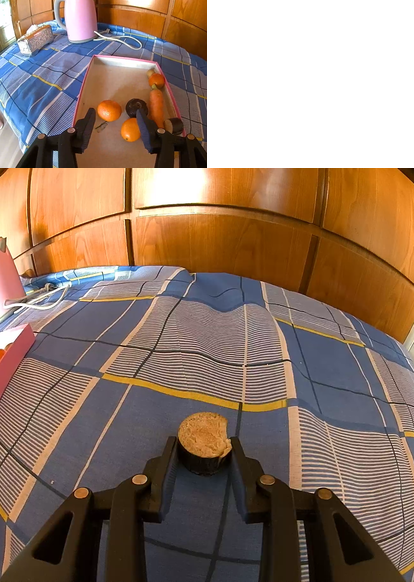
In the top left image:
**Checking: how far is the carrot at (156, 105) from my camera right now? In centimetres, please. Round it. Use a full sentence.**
From the lens, the carrot at (156, 105) is about 17 cm away.

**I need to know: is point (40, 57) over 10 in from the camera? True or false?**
true

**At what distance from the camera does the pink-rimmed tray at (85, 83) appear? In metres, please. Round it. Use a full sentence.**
The pink-rimmed tray at (85, 83) sits 0.22 m from the camera.

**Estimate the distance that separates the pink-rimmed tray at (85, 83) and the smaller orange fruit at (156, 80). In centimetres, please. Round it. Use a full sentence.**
The distance separating the pink-rimmed tray at (85, 83) and the smaller orange fruit at (156, 80) is roughly 16 cm.

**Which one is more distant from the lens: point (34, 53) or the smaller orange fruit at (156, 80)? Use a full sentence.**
Of point (34, 53) and the smaller orange fruit at (156, 80), the one farther from the camera is point (34, 53).

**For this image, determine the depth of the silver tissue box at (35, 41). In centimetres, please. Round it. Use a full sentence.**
The distance between the lens and the silver tissue box at (35, 41) is 37 cm.

